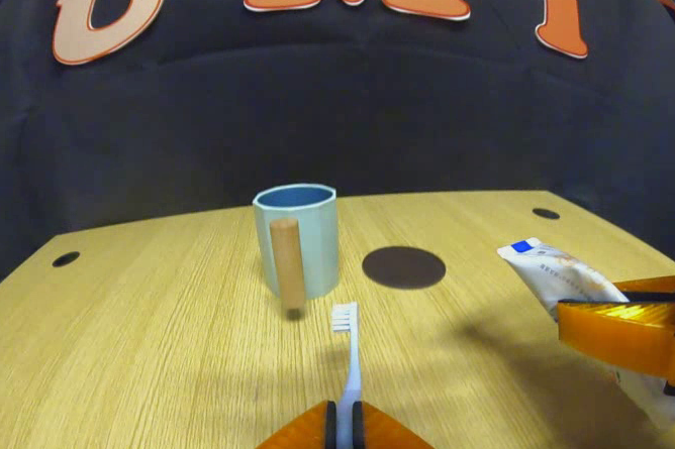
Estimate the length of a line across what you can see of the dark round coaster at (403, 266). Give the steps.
Real span ≈ 10.5 cm
Edges: (362, 268), (446, 268)
Span in the image = 446 − 362 = 84 px
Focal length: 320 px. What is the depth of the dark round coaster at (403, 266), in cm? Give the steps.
Distance = focal length × real span ÷ span in the image = 320 × 10.5 ÷ 84 = 40.0 cm
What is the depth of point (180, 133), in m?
0.466
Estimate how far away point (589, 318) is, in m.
0.140
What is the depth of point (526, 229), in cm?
47.9
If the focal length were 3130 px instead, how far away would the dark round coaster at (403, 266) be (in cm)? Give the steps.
Distance = focal length × real span ÷ span in the image = 3130 × 10.5 ÷ 84 = 391.2 cm
